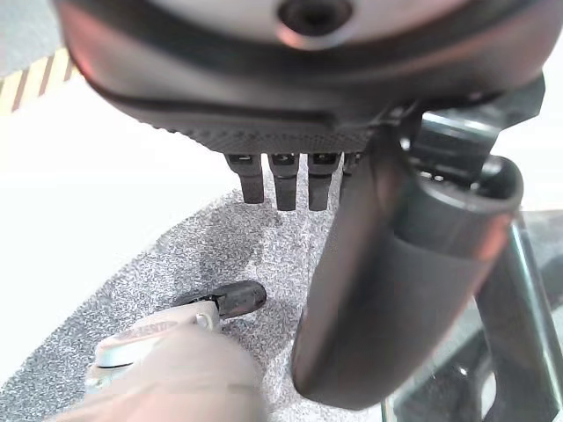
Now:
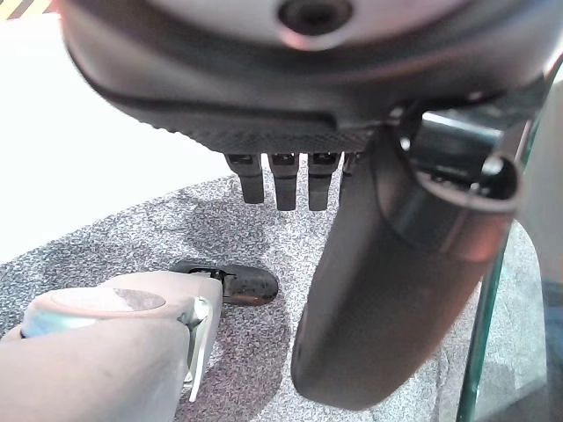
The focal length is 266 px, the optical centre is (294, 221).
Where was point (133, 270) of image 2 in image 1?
[141, 318]
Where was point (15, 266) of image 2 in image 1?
[46, 347]
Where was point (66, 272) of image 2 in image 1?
[89, 338]
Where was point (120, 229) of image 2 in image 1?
[120, 289]
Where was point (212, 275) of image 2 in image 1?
[208, 301]
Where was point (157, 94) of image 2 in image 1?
on the gripper
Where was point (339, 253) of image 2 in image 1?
on the gripper
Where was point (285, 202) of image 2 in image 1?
on the gripper
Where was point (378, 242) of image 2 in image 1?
on the gripper
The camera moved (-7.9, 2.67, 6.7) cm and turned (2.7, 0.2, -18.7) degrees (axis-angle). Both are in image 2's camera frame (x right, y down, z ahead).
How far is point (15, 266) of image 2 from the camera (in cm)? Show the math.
Same point in image 1: (46, 347)
Lens distortion: small
Corrected for the turn = (46, 347) rotated by (-2.7, -0.2, 18.7) degrees = (10, 274)
Shift in y = 274 - 266 = 8 px, too small to triangulate
Depth by eye ≈ 42.0 cm
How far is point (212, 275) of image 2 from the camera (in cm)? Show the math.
Same point in image 1: (208, 301)
Lens distortion: small
Corrected for the turn = (208, 301) rotated by (-2.7, -0.2, 18.7) degrees = (182, 282)
Shift in x = 182 - 212 = -30 px
Pixels from centre = 182 - 294 = -112 px
Depth = (focal length * move right - pixels from centre * move ahead) / shift = (266 * (-7.9) - (-112) * 6.7) / (-30) = (-2101.4 - (-750.4)) / (-30) = -1351 / (-30) = 45.0 cm
